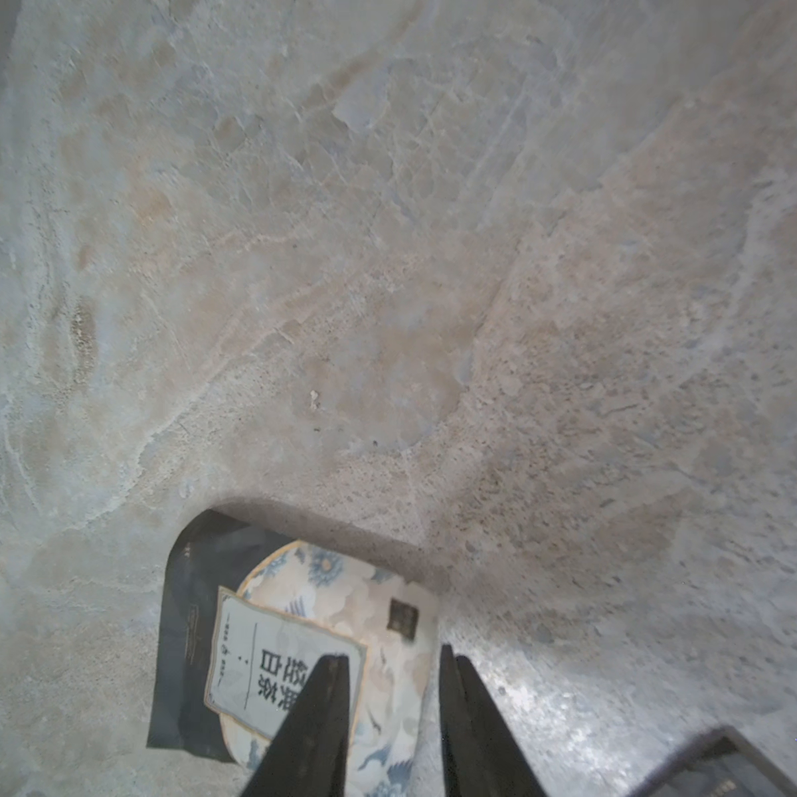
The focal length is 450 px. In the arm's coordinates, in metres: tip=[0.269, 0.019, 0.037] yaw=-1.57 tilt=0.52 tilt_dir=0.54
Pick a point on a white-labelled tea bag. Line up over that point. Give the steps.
White-labelled tea bag: pixel (287, 641)
Where the gripper would land: (421, 620)
Error right in the image ≈ -0.036 m
Error up in the image ≈ -0.007 m
Image right, in the arm's axes = (cos(yaw), sin(yaw)) = (cos(-1.57), sin(-1.57)) = (0.001, -1.000)
Image up, in the arm's axes = (-sin(yaw), cos(yaw)) = (1.000, 0.001)
Move = error right · image right + error up · image up = -0.036 · (0.001, -1.000) + (-0.007) · (1.000, 0.001) = (-0.007, 0.036) m
New position = tip + move = (0.269, 0.019) + (-0.007, 0.036) = (0.262, 0.055) m
Length of the move = √((-0.007)² + 0.036²) = 0.037 m
Lined up before the move (within 0.02 m)? 0.037 ≥ 0.02, so no
